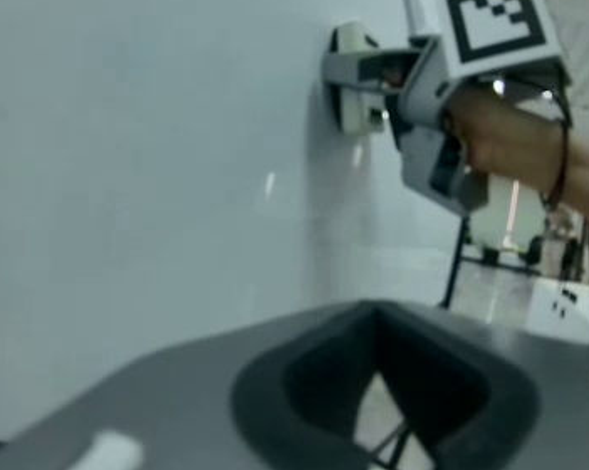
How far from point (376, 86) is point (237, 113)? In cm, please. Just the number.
10.9

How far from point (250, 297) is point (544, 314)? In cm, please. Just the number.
281.5

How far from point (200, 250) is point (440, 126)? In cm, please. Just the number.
19.5

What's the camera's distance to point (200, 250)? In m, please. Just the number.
0.203

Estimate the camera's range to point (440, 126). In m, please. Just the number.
0.130

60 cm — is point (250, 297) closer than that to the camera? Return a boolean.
true

